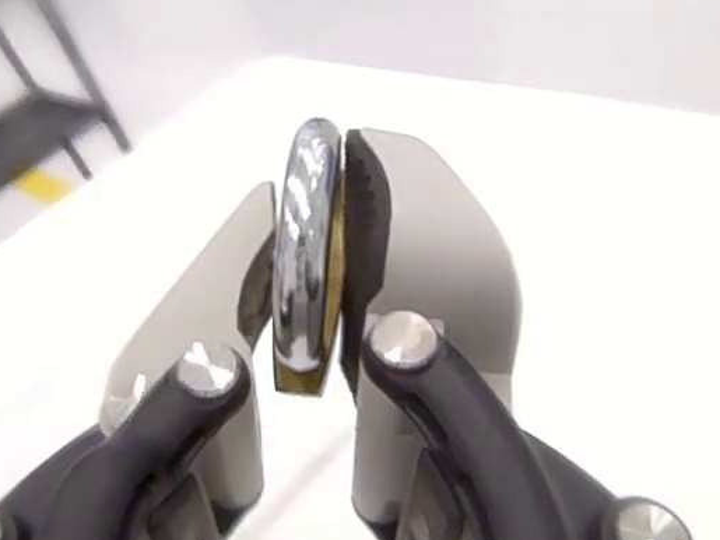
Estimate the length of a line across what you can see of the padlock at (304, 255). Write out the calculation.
Real size ≈ 1.2 cm
Edges: (273, 254), (344, 257)
Size in the image = √((344 - 273)² + (257 - 254)²) = 71 px
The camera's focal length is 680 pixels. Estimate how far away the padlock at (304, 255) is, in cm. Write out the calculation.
Distance from the camera = focal length × real size / size in the image = 680 × 1.2 / 71 = 11.5 cm
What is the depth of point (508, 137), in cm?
51.7
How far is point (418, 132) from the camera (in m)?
0.560
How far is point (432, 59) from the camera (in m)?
1.987
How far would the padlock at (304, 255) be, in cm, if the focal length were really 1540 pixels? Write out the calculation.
Distance from the camera = focal length × real size / size in the image = 1540 × 1.2 / 71 = 26.0 cm
